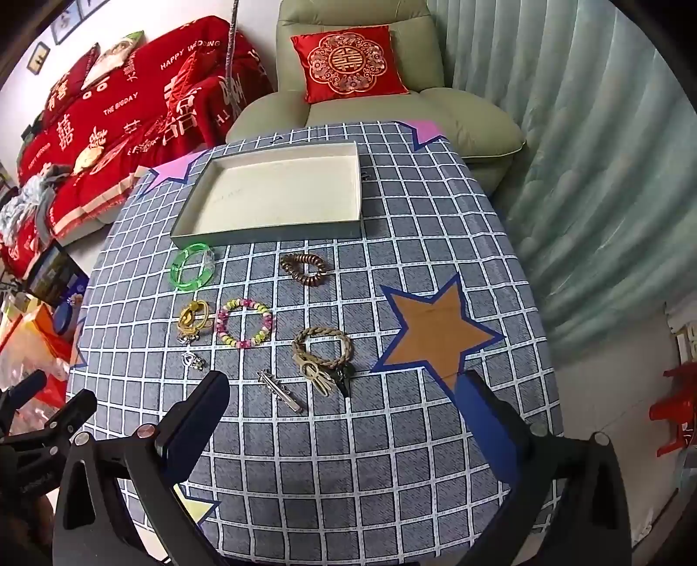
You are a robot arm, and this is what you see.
Q: whether pixel (x=295, y=185) is farther from the viewer than pixel (x=257, y=367)
Return a boolean.
A: true
Q: What distance separates pixel (x=272, y=90) from the camera? Report lengths in millimetres.
A: 1216 mm
Q: So how far away from us is pixel (x=468, y=276) in this picture? Report lengths in millimetres.
A: 322 mm
Q: How far is pixel (x=192, y=201) away from pixel (x=356, y=359)? Report lengths in millimetres.
A: 378 mm
Q: Is pixel (x=192, y=201) or is pixel (x=448, y=312) the farther one from the camera?
A: pixel (x=192, y=201)
Q: Compute the depth of pixel (x=356, y=359) in camera coordinates. Report lengths in millimetres.
A: 280 mm
Q: Let me check the distance from pixel (x=257, y=367) to pixel (x=295, y=185). Report lengths in millimetres.
A: 294 mm
Q: Measure the straight-line distance from pixel (x=468, y=276) to pixel (x=448, y=312). Report lengths in millimetres.
A: 65 mm
